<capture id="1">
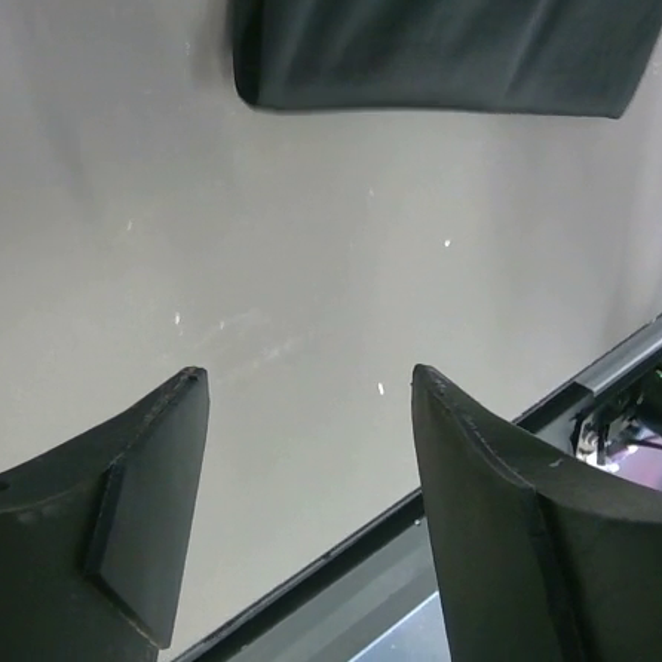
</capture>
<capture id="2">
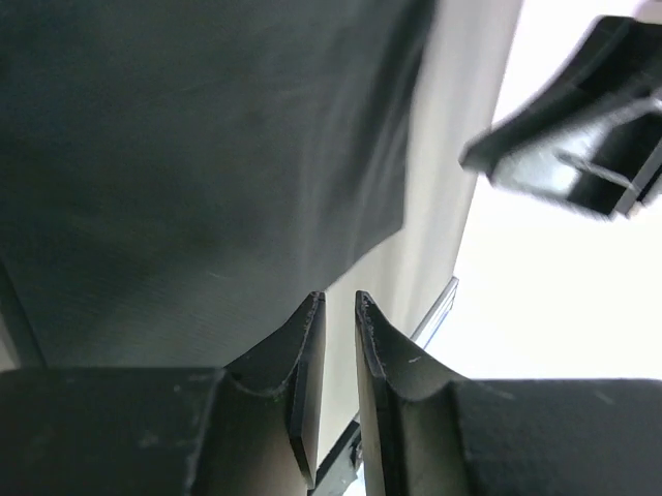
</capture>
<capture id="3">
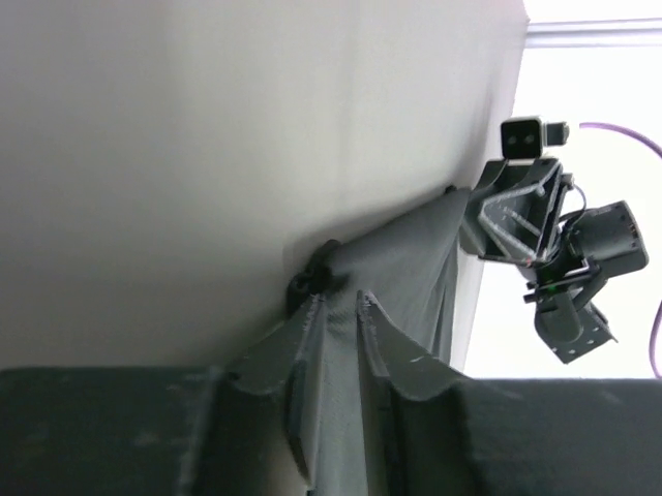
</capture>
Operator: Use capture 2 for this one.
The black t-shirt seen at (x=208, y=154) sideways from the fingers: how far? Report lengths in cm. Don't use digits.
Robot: left: five centimetres
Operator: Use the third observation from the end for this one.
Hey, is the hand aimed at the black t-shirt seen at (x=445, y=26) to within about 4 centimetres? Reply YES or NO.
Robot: NO
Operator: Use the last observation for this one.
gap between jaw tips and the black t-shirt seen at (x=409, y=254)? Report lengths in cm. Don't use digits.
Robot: nine centimetres
